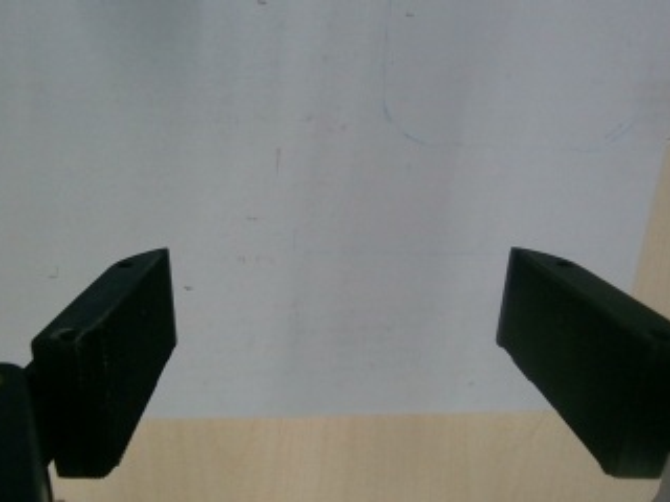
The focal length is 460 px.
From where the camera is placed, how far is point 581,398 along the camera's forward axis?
88mm

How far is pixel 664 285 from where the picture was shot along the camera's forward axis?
39.0 cm

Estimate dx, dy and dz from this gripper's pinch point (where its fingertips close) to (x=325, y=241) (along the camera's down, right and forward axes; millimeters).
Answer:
(-13, -6, 188)

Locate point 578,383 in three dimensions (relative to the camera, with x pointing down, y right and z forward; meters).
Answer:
(0.025, 0.045, 0.089)

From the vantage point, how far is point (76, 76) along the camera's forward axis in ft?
0.81

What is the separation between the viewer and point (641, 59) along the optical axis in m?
0.32

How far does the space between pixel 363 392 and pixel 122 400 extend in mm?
276

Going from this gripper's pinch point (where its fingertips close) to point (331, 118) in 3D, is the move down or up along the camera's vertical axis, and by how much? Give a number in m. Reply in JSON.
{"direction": "up", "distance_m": 0.089}

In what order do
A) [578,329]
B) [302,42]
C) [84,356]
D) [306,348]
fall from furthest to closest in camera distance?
[306,348] → [302,42] → [578,329] → [84,356]

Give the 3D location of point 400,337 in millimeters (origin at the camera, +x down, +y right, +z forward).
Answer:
(62, 46, 328)

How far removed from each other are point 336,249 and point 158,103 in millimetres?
142

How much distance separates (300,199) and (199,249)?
7.2 centimetres

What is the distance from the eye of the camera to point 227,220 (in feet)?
0.93

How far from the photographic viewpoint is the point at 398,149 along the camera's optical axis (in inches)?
11.63

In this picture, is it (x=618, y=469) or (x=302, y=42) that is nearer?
(x=618, y=469)

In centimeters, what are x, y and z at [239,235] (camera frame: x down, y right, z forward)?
(-1.0, -6.2, 28.8)

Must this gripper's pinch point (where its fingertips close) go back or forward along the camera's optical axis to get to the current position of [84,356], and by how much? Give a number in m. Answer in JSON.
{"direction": "back", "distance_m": 0.048}

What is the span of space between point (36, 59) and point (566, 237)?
358mm

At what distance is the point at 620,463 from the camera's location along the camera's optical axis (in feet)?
0.26

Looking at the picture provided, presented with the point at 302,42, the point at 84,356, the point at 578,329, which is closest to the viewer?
the point at 84,356

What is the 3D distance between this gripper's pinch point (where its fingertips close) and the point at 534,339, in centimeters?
4.7

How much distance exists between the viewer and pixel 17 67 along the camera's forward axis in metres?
0.24

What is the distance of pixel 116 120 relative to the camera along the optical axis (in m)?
0.26

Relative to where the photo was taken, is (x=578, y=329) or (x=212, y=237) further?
(x=212, y=237)

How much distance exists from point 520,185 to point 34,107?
30.8 centimetres

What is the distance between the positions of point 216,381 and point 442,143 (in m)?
0.22

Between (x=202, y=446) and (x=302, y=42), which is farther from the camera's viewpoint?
(x=202, y=446)
